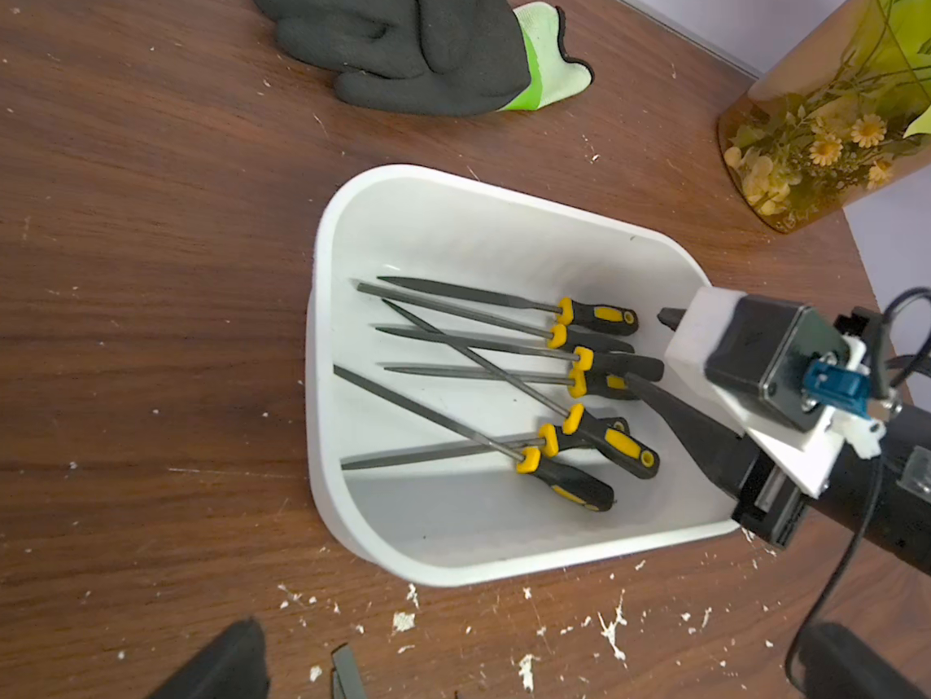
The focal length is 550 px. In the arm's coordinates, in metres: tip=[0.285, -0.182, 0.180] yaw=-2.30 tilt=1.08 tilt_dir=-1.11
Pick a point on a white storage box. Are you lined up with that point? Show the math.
White storage box: at (457, 522)
Going straight down, the gripper lands at: (286, 637)
Offset right in the picture ≈ 0.071 m
Offset up in the picture ≈ 0.046 m
Picture right, in the arm's axes = (cos(yaw), sin(yaw)) = (cos(-2.30), sin(-2.30)) = (-0.666, -0.746)
Picture up, in the arm's axes = (-sin(yaw), cos(yaw)) = (0.746, -0.666)
Move = offset right × picture right + offset up × picture up = 0.071 × (-0.666, -0.746) + 0.046 × (0.746, -0.666) = (-0.013, -0.084) m
Goal = tip + move = (0.285, -0.182) + (-0.013, -0.084) = (0.272, -0.266) m
Distance to move = √((-0.013)² + (-0.084)²) = 0.085 m
Lined up (within 0.02 m)? 0.085 ≥ 0.02, so no
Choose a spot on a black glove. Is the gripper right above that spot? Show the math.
Black glove: at (425, 47)
Going straight down, the gripper lands at: (286, 637)
Offset right in the picture ≈ 0.018 m
Offset up in the picture ≈ 0.304 m
Picture right, in the arm's axes = (cos(yaw), sin(yaw)) = (cos(-2.30), sin(-2.30)) = (-0.666, -0.746)
Picture up, in the arm's axes = (-sin(yaw), cos(yaw)) = (0.746, -0.666)
Move = offset right × picture right + offset up × picture up = 0.018 × (-0.666, -0.746) + 0.304 × (0.746, -0.666) = (0.215, -0.216) m
Goal = tip + move = (0.285, -0.182) + (0.215, -0.216) = (0.500, -0.398) m
Distance to move = √(0.215² + (-0.216)²) = 0.305 m
Lined up (within 0.02 m)? 0.305 ≥ 0.02, so no
